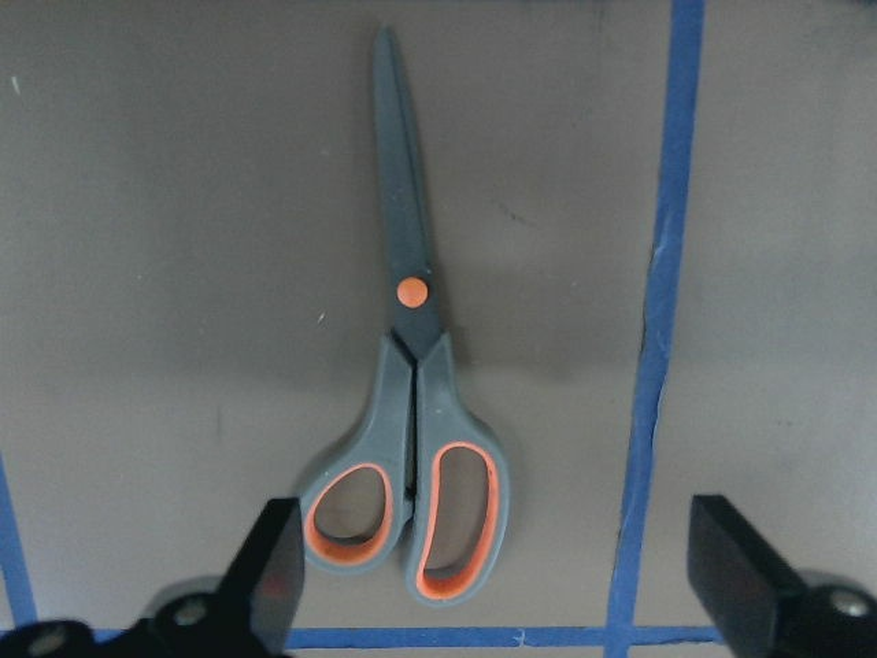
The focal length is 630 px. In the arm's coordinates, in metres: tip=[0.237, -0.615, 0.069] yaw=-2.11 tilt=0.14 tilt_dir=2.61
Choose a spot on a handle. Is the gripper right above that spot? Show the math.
Handle: at (378, 448)
Spot straight below the gripper: (477, 452)
Offset right in the picture ≈ -0.034 m
Offset up in the picture ≈ 0.002 m
Picture right, in the arm's axes = (cos(yaw), sin(yaw)) = (cos(-2.11), sin(-2.11)) = (-0.513, -0.858)
Picture up, in the arm's axes = (-sin(yaw), cos(yaw)) = (0.858, -0.513)
Move = offset right × picture right + offset up × picture up = -0.034 × (-0.513, -0.858) + 0.002 × (0.858, -0.513) = (0.019, 0.028) m
New position = tip + move = (0.237, -0.615) + (0.019, 0.028) = (0.256, -0.587) m
Length of the move = √(0.019² + 0.028²) = 0.034 m
Lined up (within 0.02 m)? 0.034 ≥ 0.02, so no
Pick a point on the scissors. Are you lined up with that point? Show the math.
Scissors: at (418, 421)
Spot straight below the gripper: (477, 452)
Offset right in the picture ≈ -0.020 m
Offset up in the picture ≈ 0.012 m
Picture right, in the arm's axes = (cos(yaw), sin(yaw)) = (cos(-2.11), sin(-2.11)) = (-0.513, -0.858)
Picture up, in the arm's axes = (-sin(yaw), cos(yaw)) = (0.858, -0.513)
Move = offset right × picture right + offset up × picture up = -0.020 × (-0.513, -0.858) + 0.012 × (0.858, -0.513) = (0.021, 0.011) m
New position = tip + move = (0.237, -0.615) + (0.021, 0.011) = (0.258, -0.604) m
Length of the move = √(0.021² + 0.011²) = 0.024 m
Lined up (within 0.02 m)? 0.024 ≥ 0.02, so no
